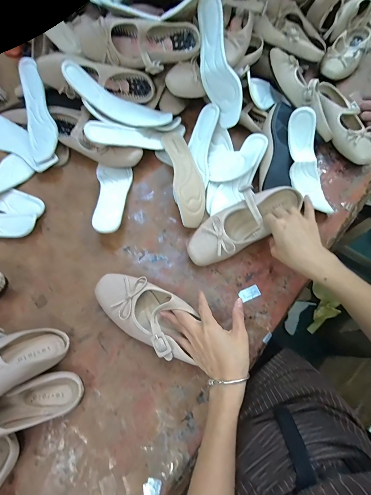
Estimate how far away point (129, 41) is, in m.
0.464
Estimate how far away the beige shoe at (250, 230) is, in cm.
47.2
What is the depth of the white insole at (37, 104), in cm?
55.3
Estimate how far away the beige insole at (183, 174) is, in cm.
52.8
